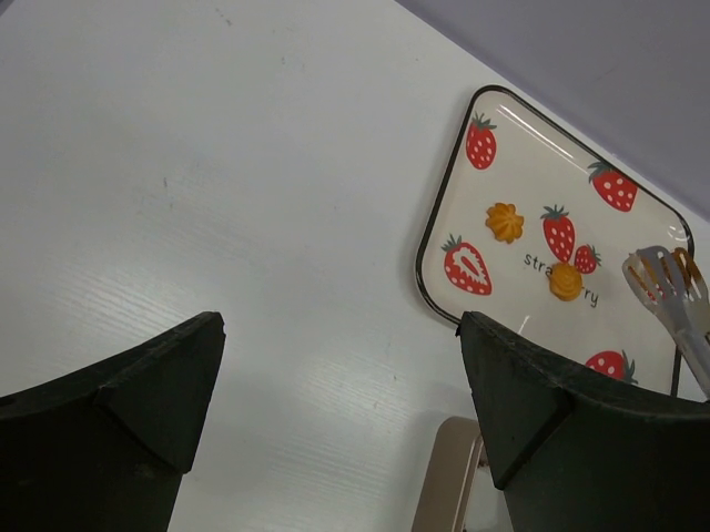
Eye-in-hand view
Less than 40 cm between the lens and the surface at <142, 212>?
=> yes
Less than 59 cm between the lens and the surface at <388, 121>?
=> yes
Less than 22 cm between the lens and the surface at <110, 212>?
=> no
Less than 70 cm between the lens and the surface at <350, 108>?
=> yes
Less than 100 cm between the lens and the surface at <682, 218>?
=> yes
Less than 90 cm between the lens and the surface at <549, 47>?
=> yes
